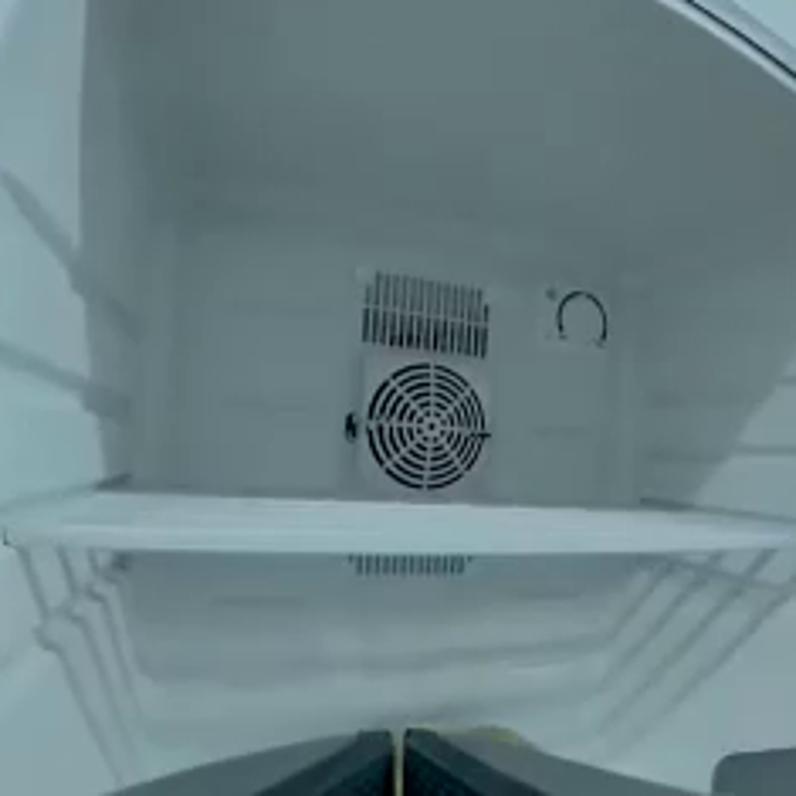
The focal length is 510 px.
1. How much is the width of the round fan grille at <418, 421>?
(A) 2 in (B) 3 in
B
2. For this image, determine the depth of the round fan grille at <418, 421>.
(A) 34 in (B) 13 in (C) 21 in
B
